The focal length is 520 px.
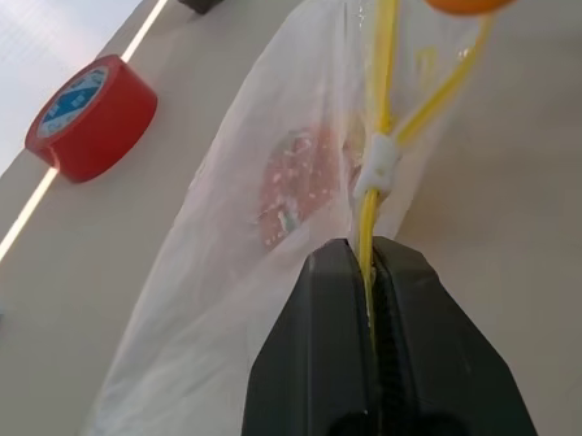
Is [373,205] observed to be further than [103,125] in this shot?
No

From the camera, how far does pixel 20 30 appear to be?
2.471ft

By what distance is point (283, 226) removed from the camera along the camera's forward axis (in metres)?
0.211

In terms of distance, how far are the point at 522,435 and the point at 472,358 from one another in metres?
0.010

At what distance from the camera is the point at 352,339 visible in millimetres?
66

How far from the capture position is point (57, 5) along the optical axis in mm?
774

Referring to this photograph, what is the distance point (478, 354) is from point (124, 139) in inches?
16.09

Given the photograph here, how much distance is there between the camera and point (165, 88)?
47.3 cm

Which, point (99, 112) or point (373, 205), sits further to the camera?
point (99, 112)

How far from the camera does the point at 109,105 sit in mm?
419

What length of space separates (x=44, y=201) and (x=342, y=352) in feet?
1.544

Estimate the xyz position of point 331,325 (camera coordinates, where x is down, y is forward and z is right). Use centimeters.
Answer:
(1.4, 6.9, 0.6)

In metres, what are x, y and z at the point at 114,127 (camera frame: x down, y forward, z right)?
(-0.074, 0.424, -0.144)

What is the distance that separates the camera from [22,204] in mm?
505

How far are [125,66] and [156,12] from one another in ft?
0.783

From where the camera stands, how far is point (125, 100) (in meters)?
0.429

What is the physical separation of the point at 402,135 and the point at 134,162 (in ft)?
1.136

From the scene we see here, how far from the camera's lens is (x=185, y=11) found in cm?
56.5

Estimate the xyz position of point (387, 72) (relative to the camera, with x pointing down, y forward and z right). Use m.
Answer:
(-0.032, 0.109, 0.021)
